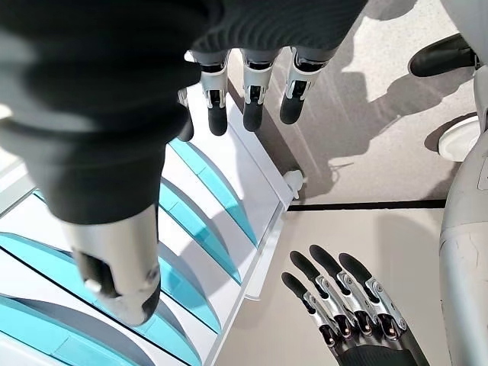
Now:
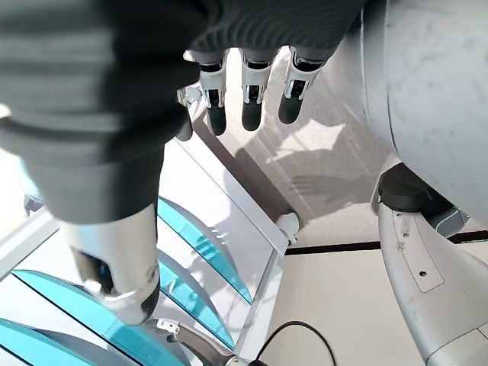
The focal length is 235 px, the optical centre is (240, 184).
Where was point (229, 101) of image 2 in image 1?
hidden
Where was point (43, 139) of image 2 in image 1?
on the gripper
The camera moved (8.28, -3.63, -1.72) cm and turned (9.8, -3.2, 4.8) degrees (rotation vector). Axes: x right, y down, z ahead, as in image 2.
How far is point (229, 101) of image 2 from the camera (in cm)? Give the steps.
Match in image 1: hidden, so can't triangulate
Depth: about 83.6 cm
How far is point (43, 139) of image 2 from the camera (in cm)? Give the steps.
Match in image 1: it moves with the camera, so can't triangulate
Depth: about 4.8 cm
